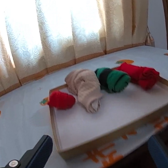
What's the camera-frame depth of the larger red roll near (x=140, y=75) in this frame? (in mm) ~318 millimeters
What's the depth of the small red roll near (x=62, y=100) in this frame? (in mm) ~296 millimeters
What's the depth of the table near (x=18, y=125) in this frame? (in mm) ~291 millimeters
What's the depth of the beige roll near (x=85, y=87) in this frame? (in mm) ~297 millimeters
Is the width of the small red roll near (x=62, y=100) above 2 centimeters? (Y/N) Y
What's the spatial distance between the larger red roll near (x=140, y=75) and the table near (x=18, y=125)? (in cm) ~34.7 centimeters
